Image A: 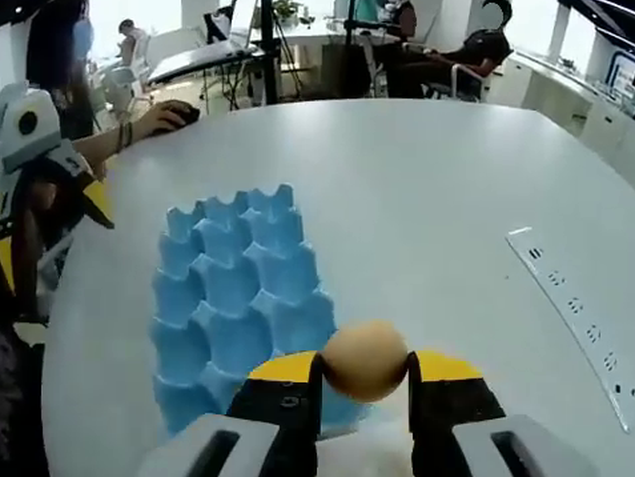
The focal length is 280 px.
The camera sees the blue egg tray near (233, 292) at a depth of 22.3 cm.
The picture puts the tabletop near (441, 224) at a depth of 30.8 cm.
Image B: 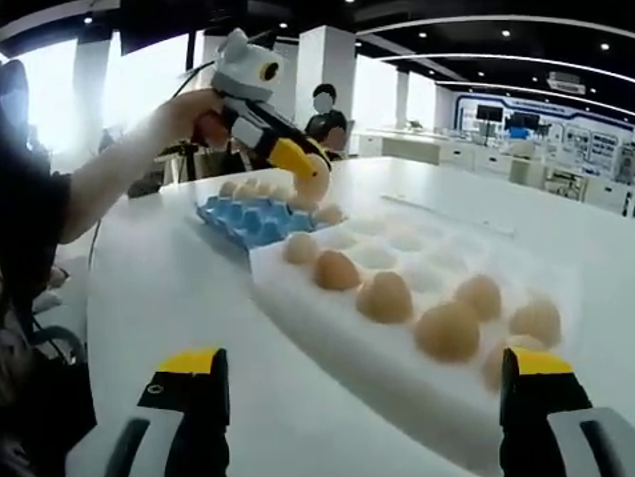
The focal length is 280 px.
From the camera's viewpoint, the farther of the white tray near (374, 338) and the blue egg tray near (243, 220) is the blue egg tray.
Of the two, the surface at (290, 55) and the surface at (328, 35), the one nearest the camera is the surface at (328, 35).
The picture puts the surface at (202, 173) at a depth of 237.0 cm.
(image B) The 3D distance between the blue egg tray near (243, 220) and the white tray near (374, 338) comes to 26.0 cm.
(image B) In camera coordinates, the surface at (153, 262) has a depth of 33.0 cm.
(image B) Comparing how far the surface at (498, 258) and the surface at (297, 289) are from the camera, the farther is the surface at (498, 258).
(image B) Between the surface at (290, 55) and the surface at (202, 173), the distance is 360.6 cm.
